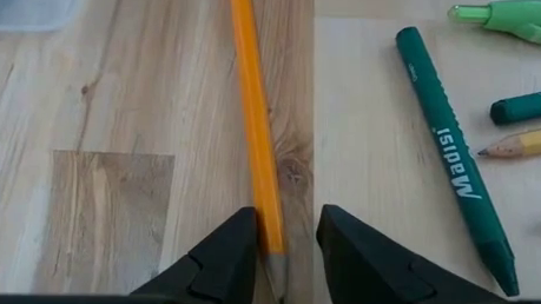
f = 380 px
Is the spot at pixel [422, 231] less than 21 cm from the camera? Write 1 for yes and 0 for no. Answer: 1
Is the spot at pixel [420, 163] less than 5 cm from the camera? Write 1 for yes and 0 for no. Answer: 0
Is the spot at pixel [509, 200] less than 5 cm from the camera? Write 1 for yes and 0 for no. Answer: 0
Is the spot at pixel [433, 90] less than 9 cm from the camera? Write 1 for yes and 0 for no. Answer: 0
Is the spot at pixel [169, 283] less than 10 cm from the camera? Write 1 for yes and 0 for no. Answer: 1
Is the spot at pixel [362, 51] less than 26 cm from the camera? Write 1 for yes and 0 for no. Answer: 1
Quick check: how far is the spot at pixel [433, 90] from the spot at pixel [422, 231]? No need to be exact. Answer: 4 cm
